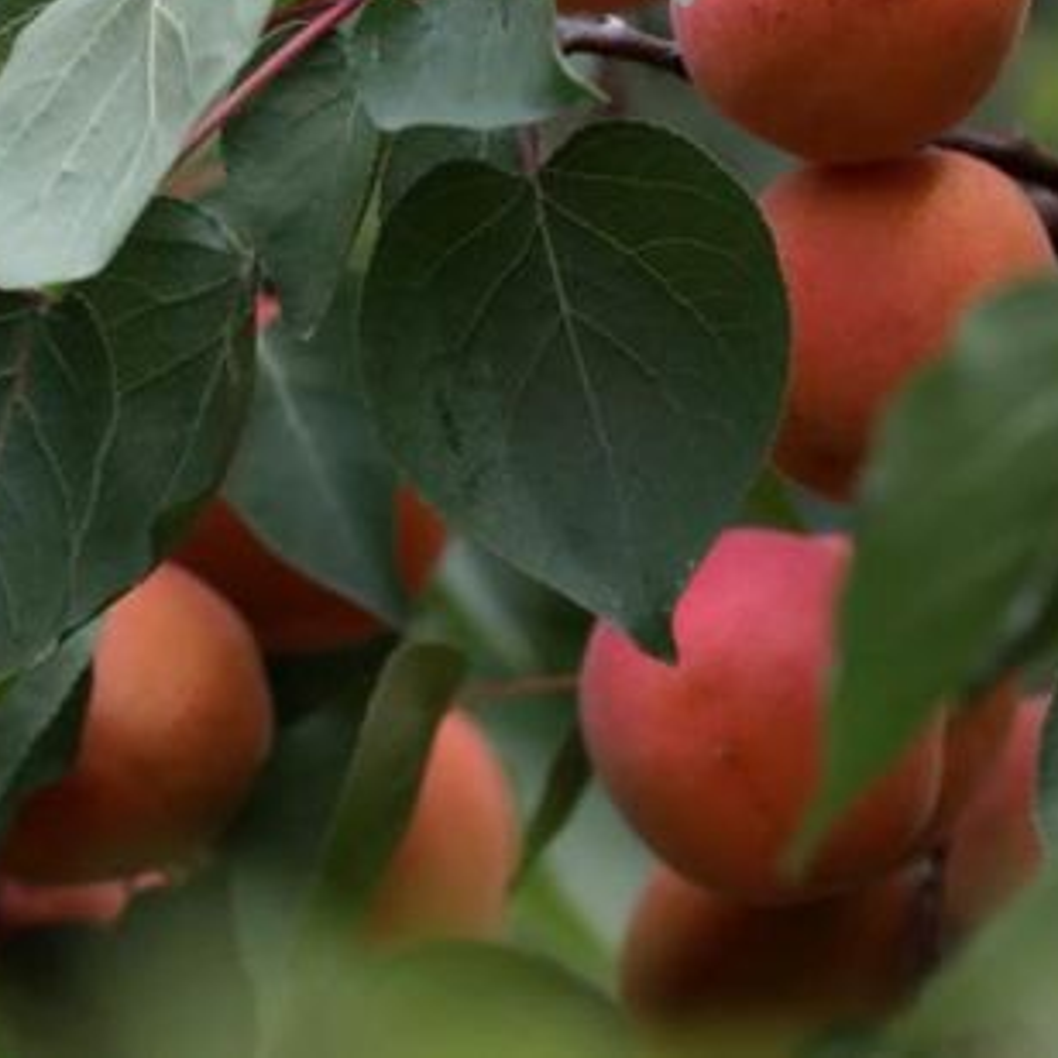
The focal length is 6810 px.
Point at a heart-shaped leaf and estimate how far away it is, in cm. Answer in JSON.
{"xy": [582, 358], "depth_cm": 94.0}
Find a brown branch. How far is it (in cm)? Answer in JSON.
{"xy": [1001, 152], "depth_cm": 98.8}
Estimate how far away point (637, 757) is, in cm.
99.0
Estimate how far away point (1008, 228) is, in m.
0.953
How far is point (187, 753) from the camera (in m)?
1.031
